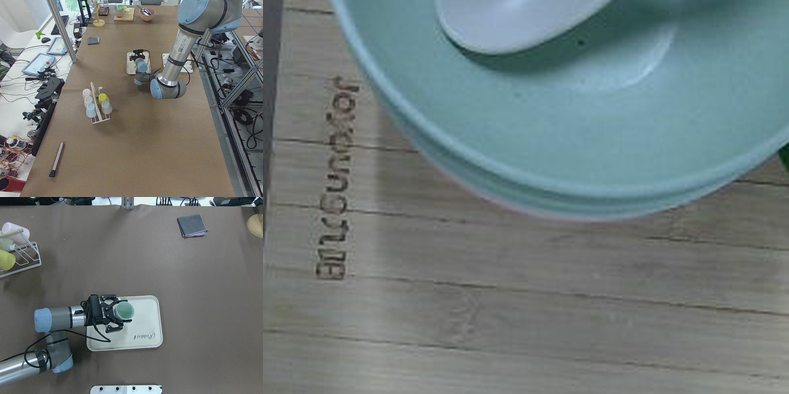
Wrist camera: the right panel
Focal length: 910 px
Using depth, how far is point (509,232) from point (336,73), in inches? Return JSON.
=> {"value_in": 3}
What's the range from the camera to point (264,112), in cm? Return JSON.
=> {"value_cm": 33}
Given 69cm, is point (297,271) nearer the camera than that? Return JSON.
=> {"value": true}
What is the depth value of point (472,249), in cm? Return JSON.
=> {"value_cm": 31}
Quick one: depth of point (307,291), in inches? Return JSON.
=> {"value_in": 12}
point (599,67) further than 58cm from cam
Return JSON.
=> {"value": false}
